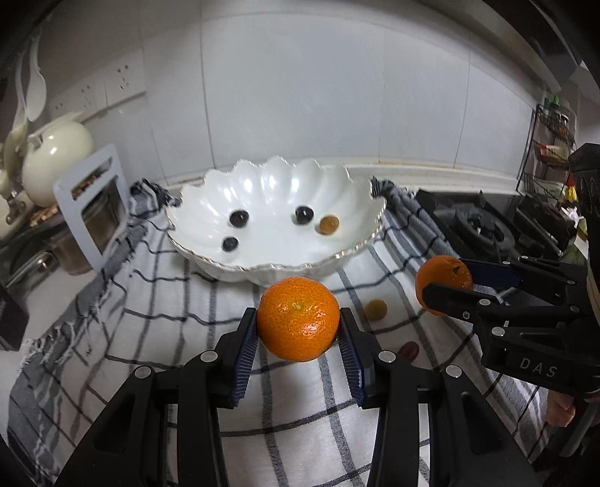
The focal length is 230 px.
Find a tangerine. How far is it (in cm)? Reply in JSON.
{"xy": [299, 311], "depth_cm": 10.3}
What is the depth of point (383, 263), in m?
0.278
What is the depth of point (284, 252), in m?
0.299
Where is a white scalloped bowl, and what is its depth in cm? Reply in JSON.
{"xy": [276, 247], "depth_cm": 30.5}
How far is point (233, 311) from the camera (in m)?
0.235
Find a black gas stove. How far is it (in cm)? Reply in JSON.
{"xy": [484, 227], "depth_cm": 27.0}
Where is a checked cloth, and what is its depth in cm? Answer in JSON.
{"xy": [296, 428], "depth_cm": 14.7}
